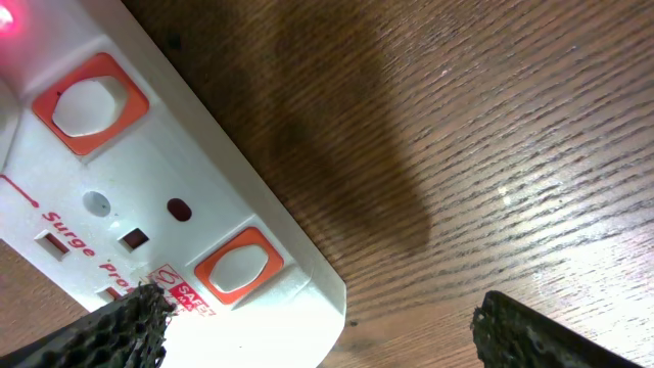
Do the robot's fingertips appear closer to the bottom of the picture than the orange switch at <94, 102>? Yes.
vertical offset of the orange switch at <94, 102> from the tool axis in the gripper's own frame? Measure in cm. Up: 5.7 centimetres.
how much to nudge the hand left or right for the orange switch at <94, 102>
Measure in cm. Left: 5.2 centimetres.
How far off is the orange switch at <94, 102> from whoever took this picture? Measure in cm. 7.5 centimetres.
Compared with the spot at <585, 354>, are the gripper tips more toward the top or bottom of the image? Top.
